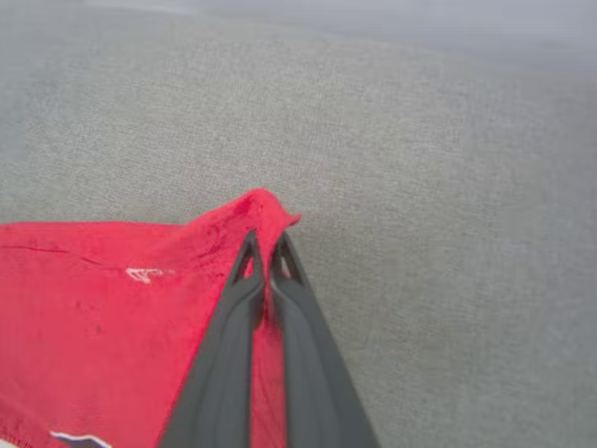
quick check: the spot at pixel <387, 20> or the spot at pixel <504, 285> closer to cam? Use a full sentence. In the comparison between the spot at pixel <387, 20> and the spot at pixel <504, 285>, the closer to the camera is the spot at pixel <504, 285>.
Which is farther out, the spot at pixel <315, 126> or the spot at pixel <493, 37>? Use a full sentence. Checking the spot at pixel <315, 126> against the spot at pixel <493, 37>, the farther from the camera turns out to be the spot at pixel <493, 37>.
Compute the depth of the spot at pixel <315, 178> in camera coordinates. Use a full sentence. The camera sees the spot at pixel <315, 178> at a depth of 9.7 inches.
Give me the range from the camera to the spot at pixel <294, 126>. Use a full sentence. The spot at pixel <294, 126> appears at a camera distance of 10.2 inches.
